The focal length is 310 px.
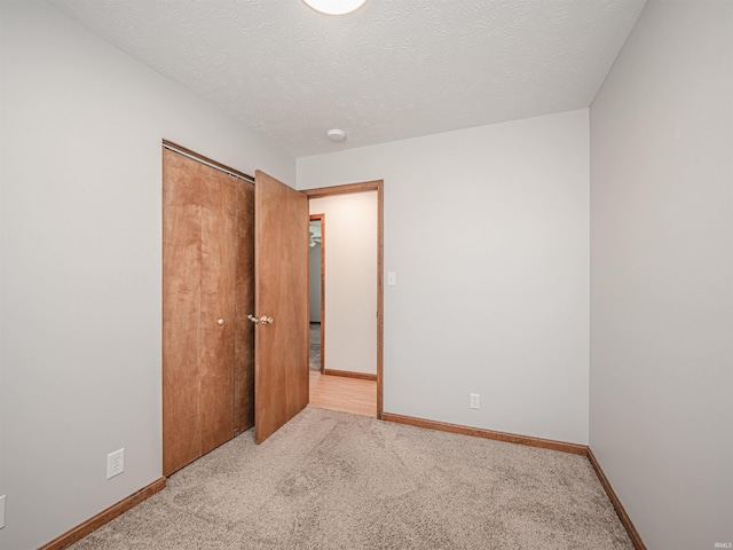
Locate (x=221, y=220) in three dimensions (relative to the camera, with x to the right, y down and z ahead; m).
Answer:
(-1.07, -0.40, 2.33)

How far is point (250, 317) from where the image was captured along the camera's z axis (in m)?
2.52

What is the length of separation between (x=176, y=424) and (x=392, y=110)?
2577 millimetres

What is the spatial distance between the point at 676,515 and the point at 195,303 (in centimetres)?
259

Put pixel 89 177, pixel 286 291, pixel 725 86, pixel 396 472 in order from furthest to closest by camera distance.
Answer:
pixel 286 291
pixel 396 472
pixel 89 177
pixel 725 86

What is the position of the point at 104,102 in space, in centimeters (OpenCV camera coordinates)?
(-134, -88, 161)

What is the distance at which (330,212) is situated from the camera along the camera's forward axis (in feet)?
13.9

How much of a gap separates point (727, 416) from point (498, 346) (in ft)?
5.07

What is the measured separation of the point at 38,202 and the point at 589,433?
3.44 m

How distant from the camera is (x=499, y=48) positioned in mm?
1663

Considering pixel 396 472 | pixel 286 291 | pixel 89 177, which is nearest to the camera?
pixel 89 177

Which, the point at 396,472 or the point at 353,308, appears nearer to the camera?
the point at 396,472

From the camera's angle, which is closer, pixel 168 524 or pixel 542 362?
pixel 168 524

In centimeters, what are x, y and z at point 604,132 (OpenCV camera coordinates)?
(148, -89, 196)

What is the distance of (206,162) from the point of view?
2.21 meters

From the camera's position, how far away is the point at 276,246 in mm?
2629

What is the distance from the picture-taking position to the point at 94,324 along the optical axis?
5.13 feet

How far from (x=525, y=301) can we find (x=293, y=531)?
6.83 ft

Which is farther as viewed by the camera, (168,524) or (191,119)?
(191,119)

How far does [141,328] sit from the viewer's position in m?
1.78

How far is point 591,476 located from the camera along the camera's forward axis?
2.00 m

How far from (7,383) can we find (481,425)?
279 centimetres

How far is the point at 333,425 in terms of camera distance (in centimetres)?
271
